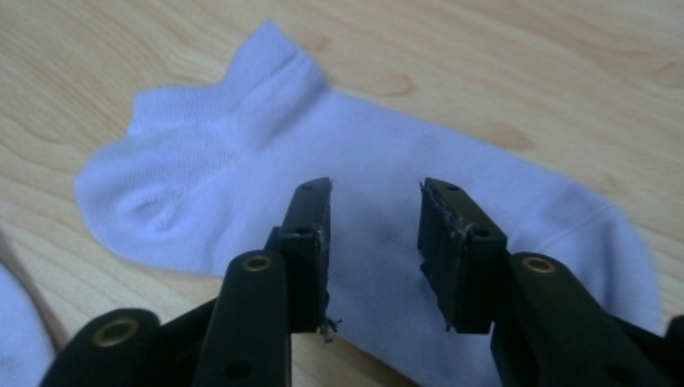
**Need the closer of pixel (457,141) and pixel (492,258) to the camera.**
Pixel (492,258).

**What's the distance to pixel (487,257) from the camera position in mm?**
71 mm.

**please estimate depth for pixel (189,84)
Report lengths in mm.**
147 mm.

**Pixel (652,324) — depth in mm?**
108 mm.

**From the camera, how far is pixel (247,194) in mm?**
131 mm.

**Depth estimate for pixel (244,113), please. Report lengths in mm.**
140 mm.

